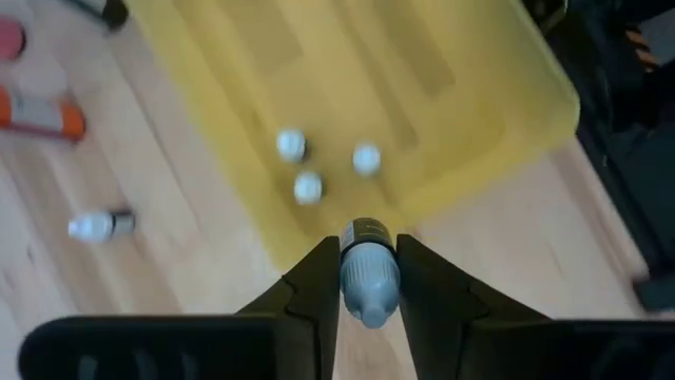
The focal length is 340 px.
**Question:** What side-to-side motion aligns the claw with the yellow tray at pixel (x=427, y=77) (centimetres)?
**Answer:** Should be 5.3 cm right.

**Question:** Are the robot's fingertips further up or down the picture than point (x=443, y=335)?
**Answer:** In the picture, the robot's fingertips appear further up.

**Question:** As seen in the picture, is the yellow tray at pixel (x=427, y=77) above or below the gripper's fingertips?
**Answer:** The yellow tray at pixel (x=427, y=77) appears above the gripper's fingertips in the picture.

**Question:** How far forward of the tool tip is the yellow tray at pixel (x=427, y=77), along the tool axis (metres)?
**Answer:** Close to 0.165 m.

